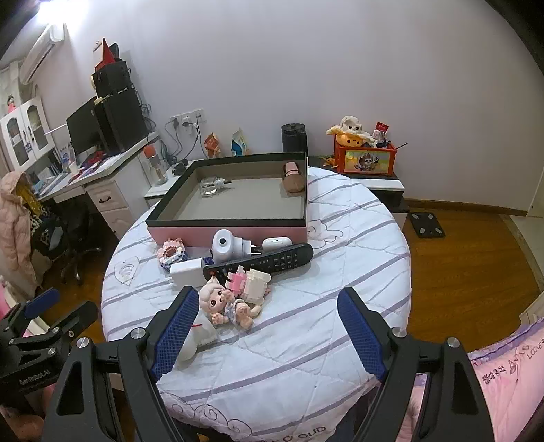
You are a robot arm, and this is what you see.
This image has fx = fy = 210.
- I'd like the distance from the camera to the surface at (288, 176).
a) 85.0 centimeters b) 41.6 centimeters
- b) 41.6 centimeters
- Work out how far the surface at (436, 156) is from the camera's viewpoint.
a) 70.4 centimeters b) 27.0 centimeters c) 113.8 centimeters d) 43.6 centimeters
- c) 113.8 centimeters
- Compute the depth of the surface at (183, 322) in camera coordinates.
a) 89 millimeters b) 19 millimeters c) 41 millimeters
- a) 89 millimeters
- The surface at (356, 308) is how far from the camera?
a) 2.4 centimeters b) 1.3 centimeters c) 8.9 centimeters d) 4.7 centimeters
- c) 8.9 centimeters
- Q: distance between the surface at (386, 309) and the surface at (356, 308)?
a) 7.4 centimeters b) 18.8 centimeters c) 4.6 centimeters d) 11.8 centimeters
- b) 18.8 centimeters
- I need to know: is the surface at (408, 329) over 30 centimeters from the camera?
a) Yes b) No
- a) Yes
